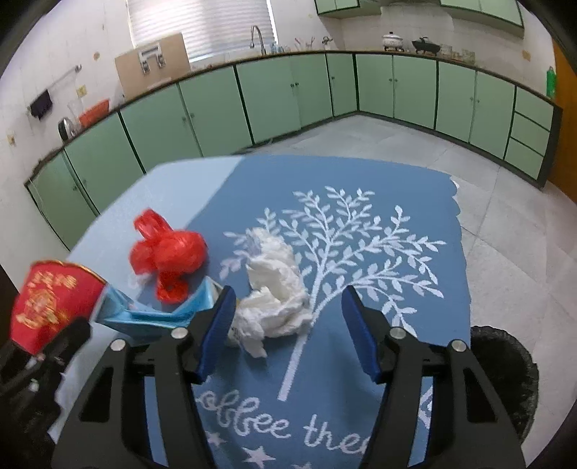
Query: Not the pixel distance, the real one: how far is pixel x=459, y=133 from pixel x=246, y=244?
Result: approx 2093 millimetres
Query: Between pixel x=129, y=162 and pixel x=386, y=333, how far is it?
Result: ~1614 millimetres
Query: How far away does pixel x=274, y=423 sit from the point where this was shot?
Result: Close to 99 millimetres.
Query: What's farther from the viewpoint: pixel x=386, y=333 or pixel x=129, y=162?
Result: My answer is pixel x=129, y=162.
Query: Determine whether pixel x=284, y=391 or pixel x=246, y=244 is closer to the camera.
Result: Pretty sure it's pixel x=284, y=391.
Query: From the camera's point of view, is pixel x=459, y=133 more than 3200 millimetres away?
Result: No.
